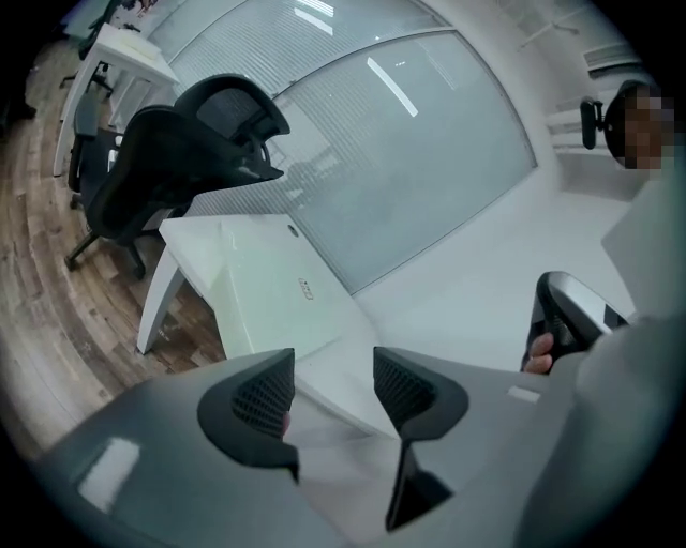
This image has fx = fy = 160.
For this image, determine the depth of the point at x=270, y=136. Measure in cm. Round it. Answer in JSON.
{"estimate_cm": 40}
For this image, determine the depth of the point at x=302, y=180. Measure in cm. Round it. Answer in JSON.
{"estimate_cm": 67}
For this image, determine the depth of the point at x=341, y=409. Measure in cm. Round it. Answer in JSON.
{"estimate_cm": 26}
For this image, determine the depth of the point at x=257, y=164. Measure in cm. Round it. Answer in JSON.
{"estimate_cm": 30}
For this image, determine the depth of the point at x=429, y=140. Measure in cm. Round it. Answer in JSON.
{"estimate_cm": 59}
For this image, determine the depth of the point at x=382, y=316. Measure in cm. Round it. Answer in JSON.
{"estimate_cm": 92}
